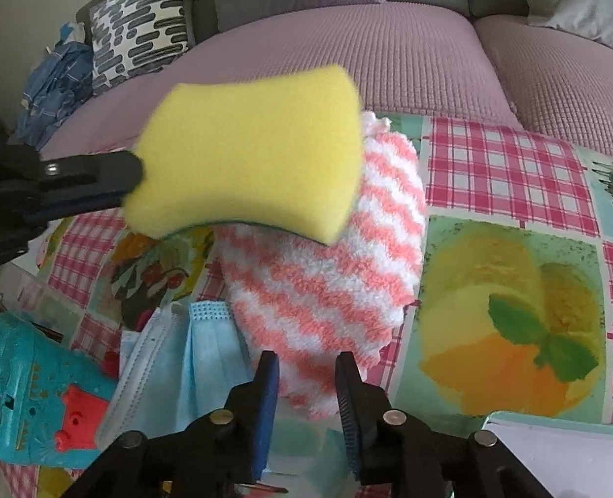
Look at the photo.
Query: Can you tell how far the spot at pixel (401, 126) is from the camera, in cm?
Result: 21.1cm.
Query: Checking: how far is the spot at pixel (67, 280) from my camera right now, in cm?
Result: 24.0cm.
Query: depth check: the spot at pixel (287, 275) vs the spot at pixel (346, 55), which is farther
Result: The spot at pixel (346, 55).
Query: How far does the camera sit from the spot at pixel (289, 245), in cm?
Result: 13.3cm.
